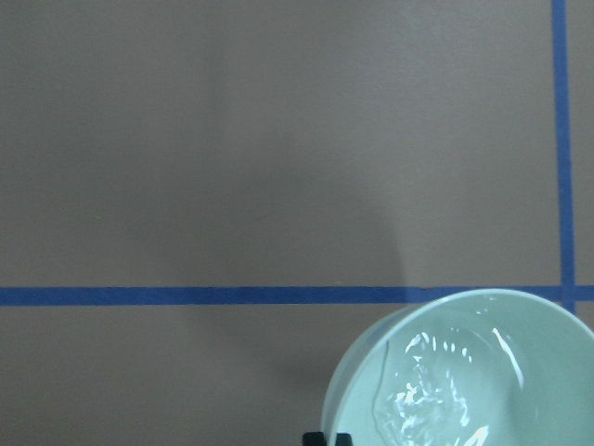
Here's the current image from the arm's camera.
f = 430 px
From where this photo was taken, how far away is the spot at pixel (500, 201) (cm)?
about 26.3cm
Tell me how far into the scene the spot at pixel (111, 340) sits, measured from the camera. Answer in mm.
about 236mm
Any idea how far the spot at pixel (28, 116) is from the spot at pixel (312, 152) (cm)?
about 15.6cm
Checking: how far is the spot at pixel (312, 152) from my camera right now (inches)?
about 9.8in
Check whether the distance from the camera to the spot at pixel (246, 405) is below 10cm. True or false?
false
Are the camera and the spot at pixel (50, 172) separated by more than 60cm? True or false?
false
